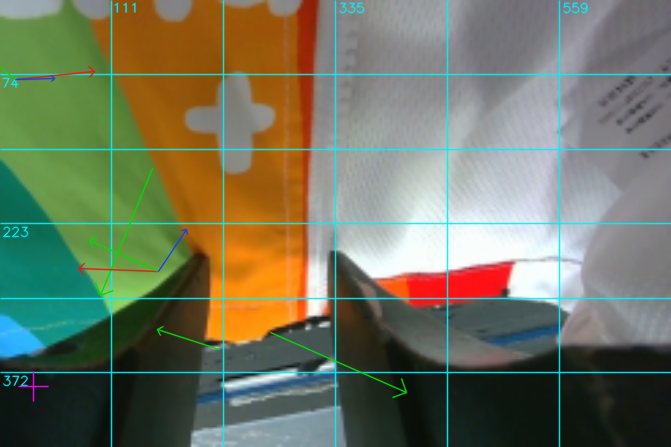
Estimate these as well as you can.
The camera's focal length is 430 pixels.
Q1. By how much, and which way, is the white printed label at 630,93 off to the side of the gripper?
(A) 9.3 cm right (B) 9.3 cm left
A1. A

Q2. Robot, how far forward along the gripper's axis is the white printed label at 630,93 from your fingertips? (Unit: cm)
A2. 1.0 cm

